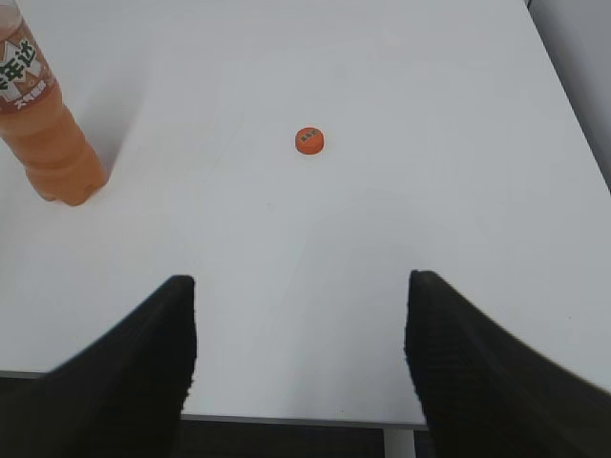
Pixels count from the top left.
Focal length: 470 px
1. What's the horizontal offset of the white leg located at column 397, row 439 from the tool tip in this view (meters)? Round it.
0.07 m to the right
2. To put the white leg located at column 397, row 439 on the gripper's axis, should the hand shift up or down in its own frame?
down
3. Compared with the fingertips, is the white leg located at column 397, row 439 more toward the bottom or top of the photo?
bottom
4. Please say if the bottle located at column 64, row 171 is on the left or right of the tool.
left
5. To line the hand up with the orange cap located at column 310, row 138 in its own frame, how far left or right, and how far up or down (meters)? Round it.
0.01 m to the right / 0.05 m down
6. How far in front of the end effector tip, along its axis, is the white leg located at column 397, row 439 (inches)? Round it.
about 5 in
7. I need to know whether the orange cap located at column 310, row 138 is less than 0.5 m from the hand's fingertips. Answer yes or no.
yes
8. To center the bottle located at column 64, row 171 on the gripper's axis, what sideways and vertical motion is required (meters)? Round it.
0.19 m to the left / 0.06 m down
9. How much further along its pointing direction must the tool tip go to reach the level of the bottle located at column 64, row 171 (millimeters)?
about 277 mm
